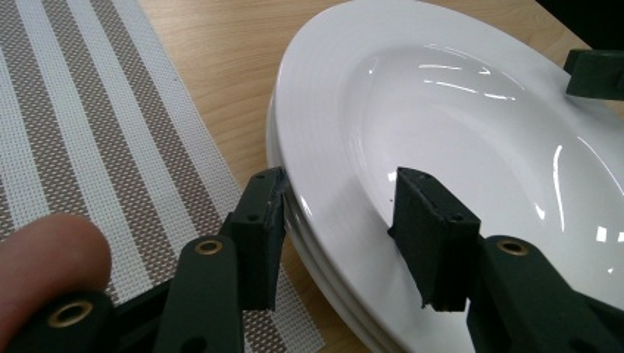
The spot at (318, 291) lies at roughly 13.9 cm from the camera.
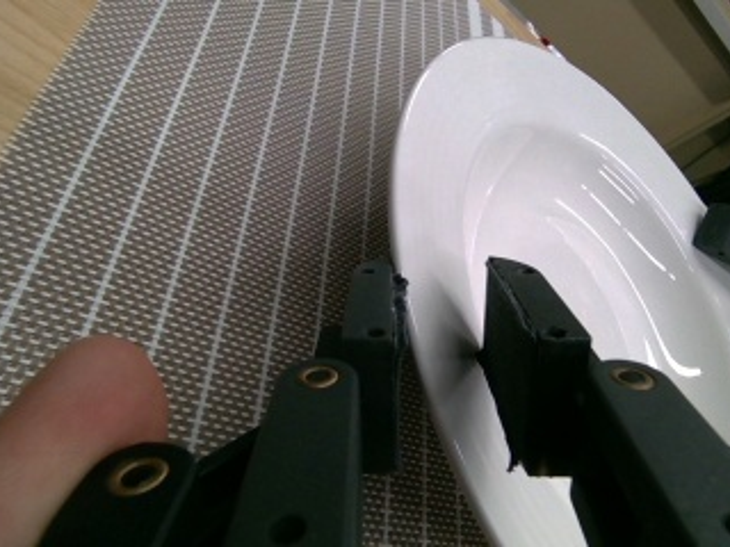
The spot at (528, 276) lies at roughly 8.9 cm from the camera.
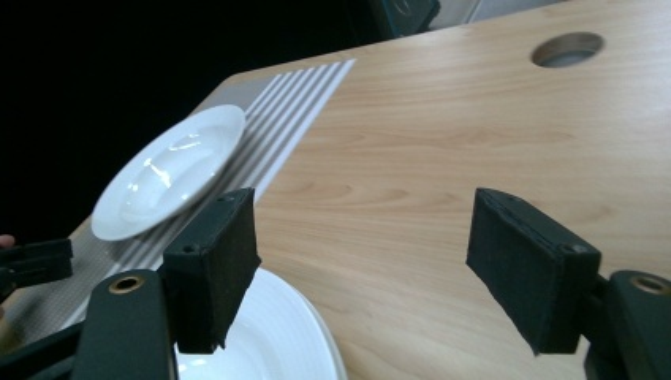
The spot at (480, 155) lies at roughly 24.3 cm from the camera.
